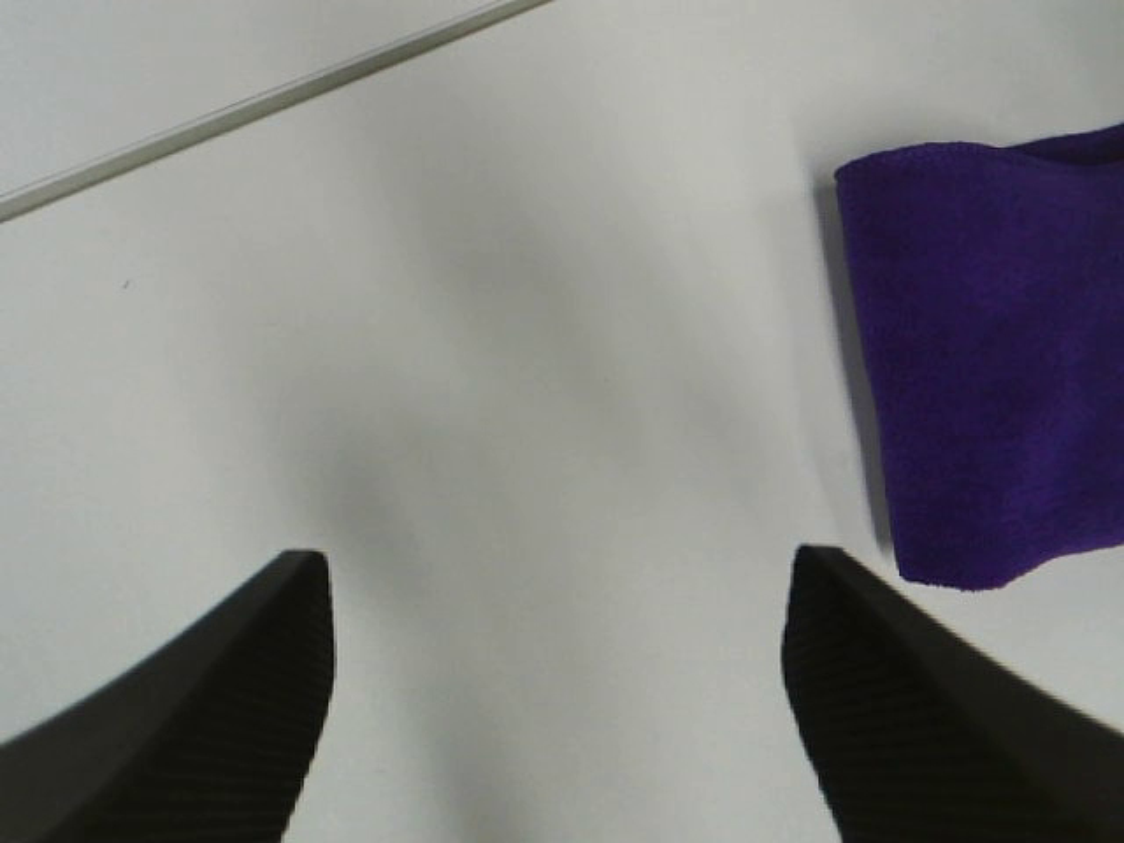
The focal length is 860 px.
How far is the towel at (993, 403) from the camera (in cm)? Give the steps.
Actual size ≈ 13.3 cm
Endpoints: (967, 142), (1012, 581)
Apparent size = sqrt((1012 - 967)^2 + (581 - 142)^2) = 441 px
Depth = focal length * actual size / apparent size = 860 * 13.3 / 441 = 25.9 cm
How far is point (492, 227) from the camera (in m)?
0.268
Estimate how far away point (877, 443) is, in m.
0.273
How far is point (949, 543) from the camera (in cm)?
26.5
